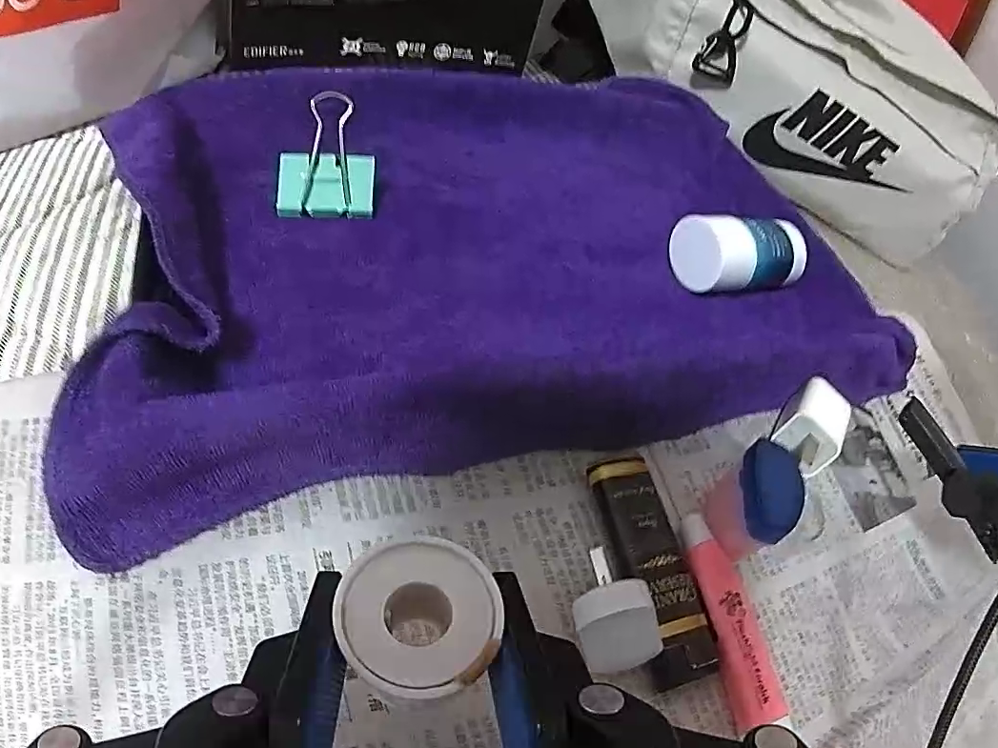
<question>hey which is further back, the teal binder clip at (319, 185) or the white tape roll at (415, 606)</question>
<answer>The teal binder clip lies farther out.</answer>
<question>Do you know how wide the white tape roll at (415, 606) is?</question>
<answer>About 3.0 cm, judging by the image.</answer>
<question>Between the white tape roll at (415, 606) and the teal binder clip at (319, 185), what's the distance?</question>
<answer>roughly 19.3 cm</answer>
